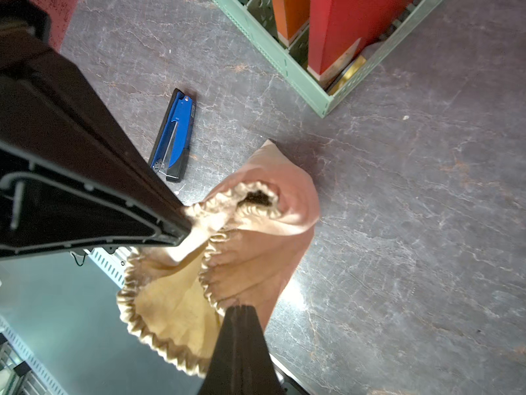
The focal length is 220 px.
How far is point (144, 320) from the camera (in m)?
0.11
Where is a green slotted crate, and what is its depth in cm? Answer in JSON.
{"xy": [251, 15], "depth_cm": 31.0}
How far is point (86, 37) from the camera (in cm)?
47.0
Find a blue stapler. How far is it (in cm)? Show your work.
Position in the image: (170, 150)
Edges: (159, 130), (189, 140)
Size in pixels = √((189 − 159)² + (140 − 130)²) = 32 px
Physical size ≈ 5.6 cm
Distance from the camera = focal length × physical size ÷ size in pixels = 220 × 5.6 ÷ 32 = 38.5 cm
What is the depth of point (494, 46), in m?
0.29
